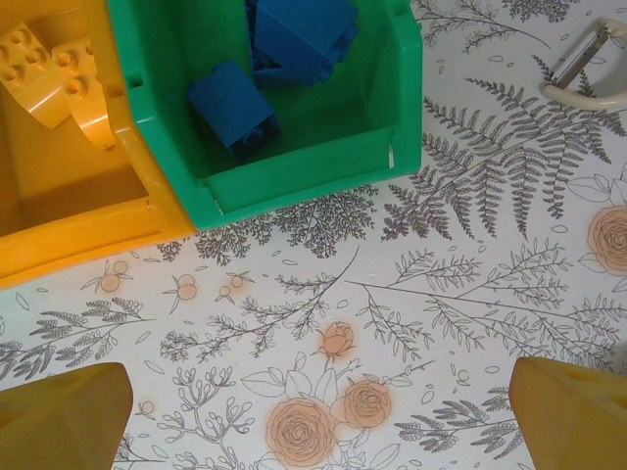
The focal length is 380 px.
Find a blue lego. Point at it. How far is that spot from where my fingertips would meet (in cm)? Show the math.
Where the fingertips would meet: pixel (321, 380), depth ≈ 9.3 cm
Blue lego: pixel (238, 113), depth ≈ 19.8 cm
Forward = object depth − fingertip depth = 19.8 − 9.3 = 10.5 cm
Right of the fingertips ≈ -4.2 cm
Down from the fingertips ≈ -9.9 cm
Total distance = √(forward² + right² + down²) = √(10.5² + (-4.2)² + (-9.9)²) = 15.0 cm
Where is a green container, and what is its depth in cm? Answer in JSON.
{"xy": [183, 34], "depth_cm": 23.7}
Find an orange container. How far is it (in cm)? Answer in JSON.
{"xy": [79, 203], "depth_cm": 22.9}
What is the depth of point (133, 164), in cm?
16.7
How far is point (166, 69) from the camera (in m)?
0.183
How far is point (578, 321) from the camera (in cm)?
21.5
